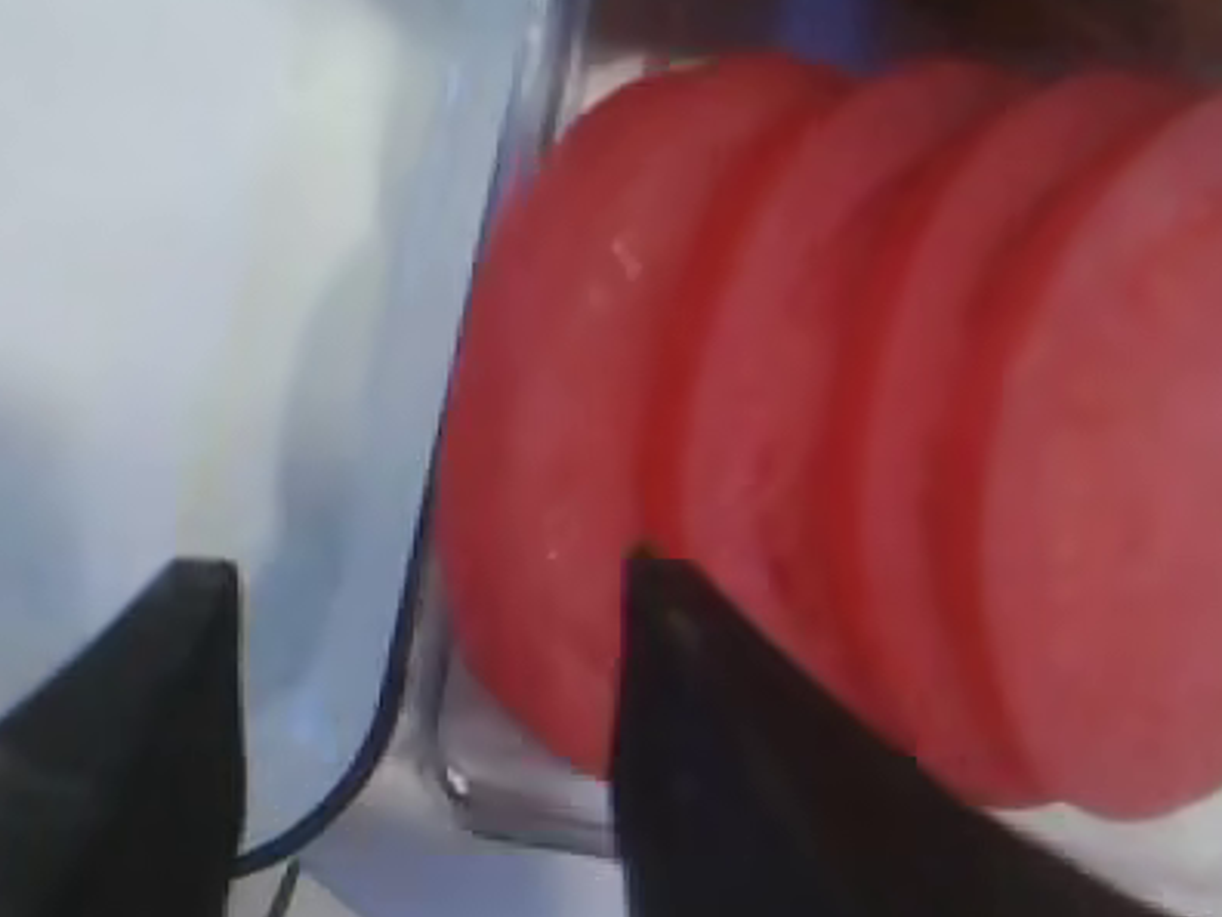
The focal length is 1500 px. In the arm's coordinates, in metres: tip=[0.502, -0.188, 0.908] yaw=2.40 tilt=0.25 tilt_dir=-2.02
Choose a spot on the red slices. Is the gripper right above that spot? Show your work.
Red slices: pixel (918, 446)
Where the gripper would land: (442, 588)
Gap right in the image ≈ 0.047 m
Gap up in the image ≈ 0.012 m
Image right, in the arm's axes = (cos(yaw), sin(yaw)) = (cos(2.40), sin(2.40)) = (-0.737, 0.675)
Image up, in the arm's axes = (-sin(yaw), cos(yaw)) = (-0.675, -0.737)
Move = gap right · image right + gap up · image up = 0.047 · (-0.737, 0.675) + 0.012 · (-0.675, -0.737) = (-0.043, 0.023) m
New position = tip + move = (0.502, -0.188) + (-0.043, 0.023) = (0.459, -0.165) m
Length of the move = √((-0.043)² + 0.023²) = 0.049 m
Lined up (within 0.02 m)? 0.049 ≥ 0.02, so no
